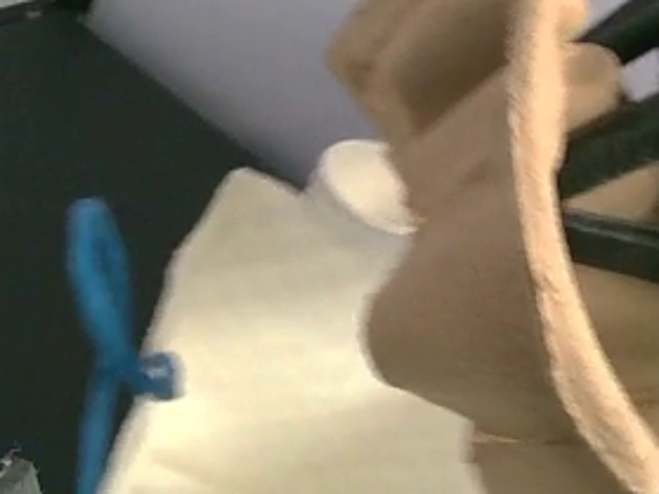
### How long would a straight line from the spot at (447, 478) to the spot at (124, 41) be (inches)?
I get 25 inches.

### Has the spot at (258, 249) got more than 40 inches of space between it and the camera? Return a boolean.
False

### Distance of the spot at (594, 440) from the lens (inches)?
5 inches.

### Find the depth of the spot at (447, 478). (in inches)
The spot at (447, 478) sits about 18 inches away.

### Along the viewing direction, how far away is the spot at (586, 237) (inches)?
Maybe 8 inches.

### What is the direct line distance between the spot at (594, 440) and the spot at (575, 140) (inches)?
Approximately 3 inches.

